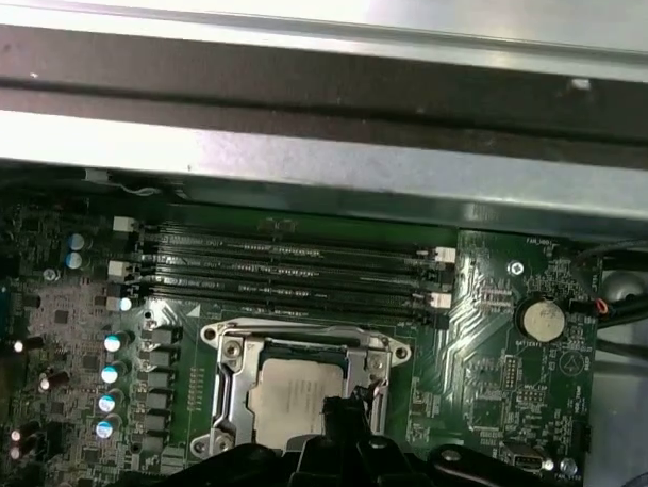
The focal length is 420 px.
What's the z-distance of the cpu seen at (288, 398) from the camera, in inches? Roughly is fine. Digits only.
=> 8
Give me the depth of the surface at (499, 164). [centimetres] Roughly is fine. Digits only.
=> 6
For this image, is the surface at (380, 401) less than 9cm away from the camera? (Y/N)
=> N.
